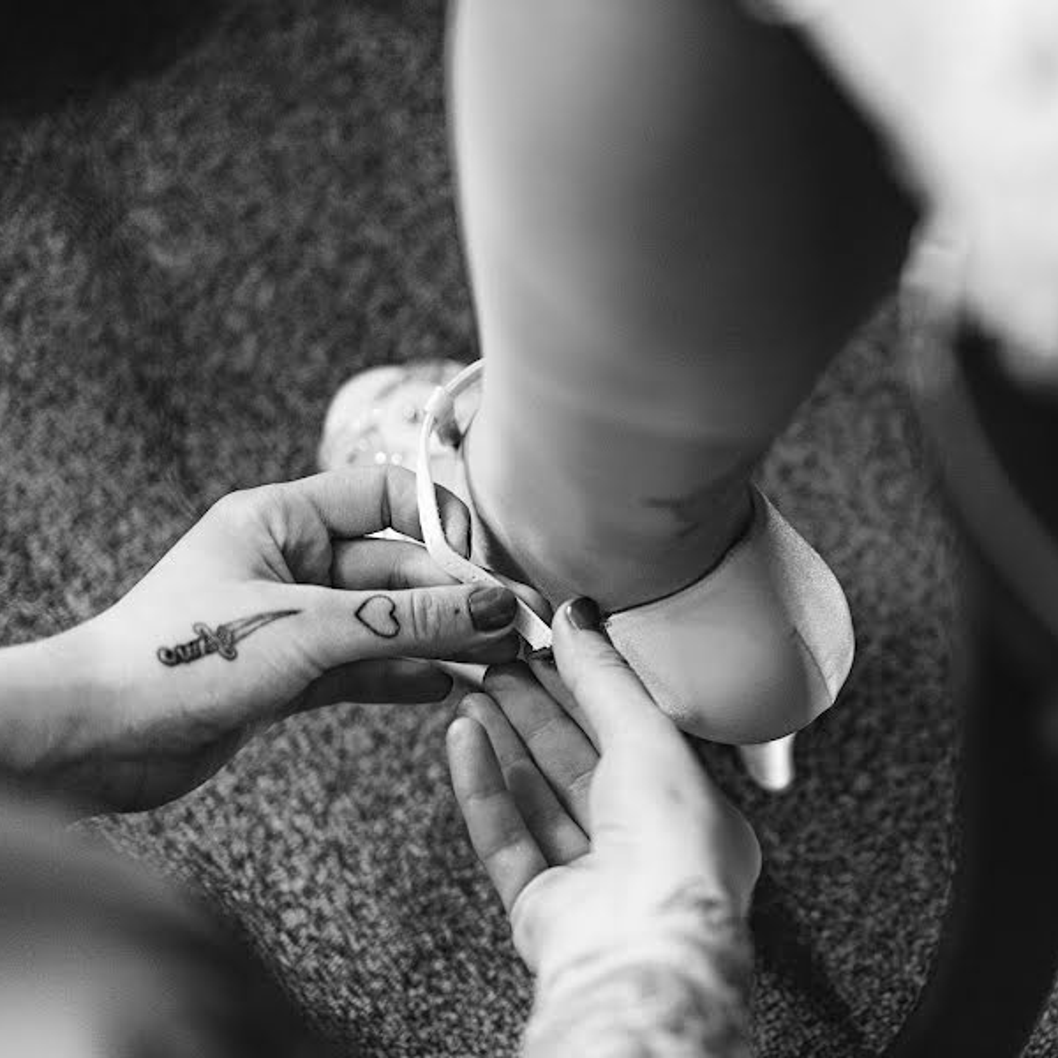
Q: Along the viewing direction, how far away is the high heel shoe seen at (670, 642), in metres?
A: 0.70
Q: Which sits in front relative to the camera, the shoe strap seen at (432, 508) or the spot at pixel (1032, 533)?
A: spot at pixel (1032, 533)
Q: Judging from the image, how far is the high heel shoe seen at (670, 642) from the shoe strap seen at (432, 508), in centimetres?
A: 9
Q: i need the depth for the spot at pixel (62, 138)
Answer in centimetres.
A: 90
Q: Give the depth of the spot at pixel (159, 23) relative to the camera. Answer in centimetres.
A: 92
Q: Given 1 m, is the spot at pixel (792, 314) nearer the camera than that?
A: Yep
